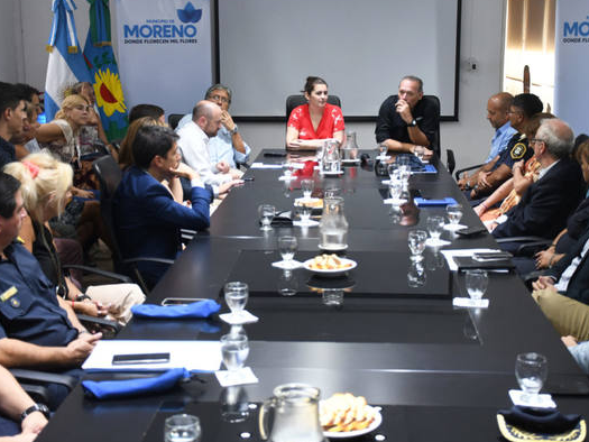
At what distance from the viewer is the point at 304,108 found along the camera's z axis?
20.8ft

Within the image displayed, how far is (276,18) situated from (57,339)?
588 centimetres

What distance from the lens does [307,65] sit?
795 centimetres

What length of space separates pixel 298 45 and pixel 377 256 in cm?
533

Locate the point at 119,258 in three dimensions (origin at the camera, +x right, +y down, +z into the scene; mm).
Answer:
(-808, 174, 3651)

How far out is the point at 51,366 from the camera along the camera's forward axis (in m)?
2.46

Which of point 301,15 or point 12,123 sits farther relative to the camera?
point 301,15

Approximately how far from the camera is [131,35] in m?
7.50

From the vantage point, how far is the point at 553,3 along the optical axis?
8734 millimetres

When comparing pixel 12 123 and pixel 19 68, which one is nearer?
pixel 12 123

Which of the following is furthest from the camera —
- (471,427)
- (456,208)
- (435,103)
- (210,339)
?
(435,103)

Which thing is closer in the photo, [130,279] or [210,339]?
[210,339]

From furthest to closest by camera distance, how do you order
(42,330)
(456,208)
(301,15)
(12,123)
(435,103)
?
(301,15) → (435,103) → (12,123) → (456,208) → (42,330)

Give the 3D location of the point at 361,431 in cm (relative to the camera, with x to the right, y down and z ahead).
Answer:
(13, 41, 154)

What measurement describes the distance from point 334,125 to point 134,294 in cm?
329

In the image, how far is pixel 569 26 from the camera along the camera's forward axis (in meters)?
6.58

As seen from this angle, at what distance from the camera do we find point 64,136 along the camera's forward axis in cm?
561

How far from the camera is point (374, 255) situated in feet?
9.76

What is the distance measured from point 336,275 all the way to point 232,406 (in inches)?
41.3

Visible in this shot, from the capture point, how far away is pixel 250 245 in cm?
320

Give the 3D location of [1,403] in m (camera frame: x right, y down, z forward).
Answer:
(-0.79, 0.49, 2.13)

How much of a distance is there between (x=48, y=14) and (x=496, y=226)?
17.7 feet

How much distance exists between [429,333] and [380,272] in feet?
1.95
